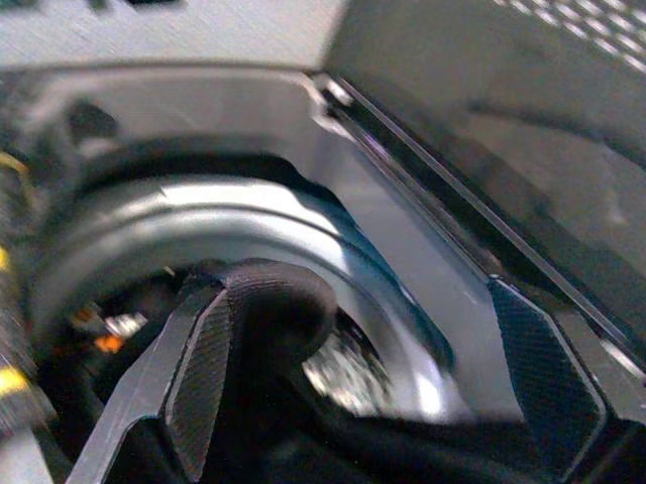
Operator: Give me the depth of point (588,249).
1) 93.0 cm
2) 25.9 cm
3) 39.6 cm
4) 60.7 cm
Robot: 2
Operator: Give me the depth of point (591,19).
1) 12.6 cm
2) 6.5 cm
3) 24.5 cm
Robot: 3
Operator: Give me the depth of point (344,180).
1) 43.4 cm
2) 20.6 cm
Robot: 1
Operator: Give me the depth of point (190,468).
1) 4.8 cm
2) 3.0 cm
3) 7.5 cm
Robot: 3
Operator: Give me the depth of point (286,158).
1) 95.9 cm
2) 47.0 cm
3) 195.5 cm
Robot: 2
Operator: Give me the depth of point (384,23).
1) 103.7 cm
2) 63.7 cm
3) 39.1 cm
4) 24.0 cm
Robot: 3
Operator: From this vantage point, how far off is point (76,106)?
1) 18.1 cm
2) 9.9 cm
3) 33.0 cm
Robot: 3
Operator: Let me check the distance from point (588,249) to point (384,23).
1) 19.5 cm
2) 38.4 cm
3) 27.4 cm
4) 53.8 cm
Robot: 3
